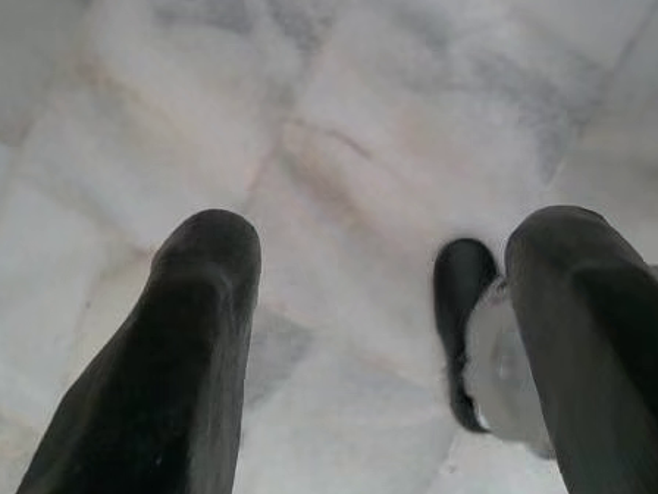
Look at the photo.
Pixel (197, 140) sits 61.4 cm from the camera.
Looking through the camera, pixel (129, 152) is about 62.3 cm away.
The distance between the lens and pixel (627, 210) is 58.0 cm.
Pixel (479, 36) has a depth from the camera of 57.8 cm.
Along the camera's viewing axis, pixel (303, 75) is 59.7 cm out.
